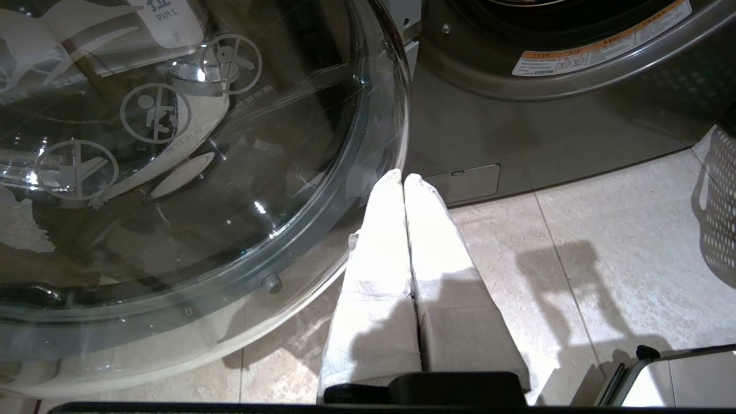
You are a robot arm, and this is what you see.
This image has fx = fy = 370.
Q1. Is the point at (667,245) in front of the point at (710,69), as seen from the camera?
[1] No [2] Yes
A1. [1]

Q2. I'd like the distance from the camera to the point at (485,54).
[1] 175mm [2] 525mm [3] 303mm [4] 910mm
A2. [2]

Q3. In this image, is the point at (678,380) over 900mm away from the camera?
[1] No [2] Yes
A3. [1]

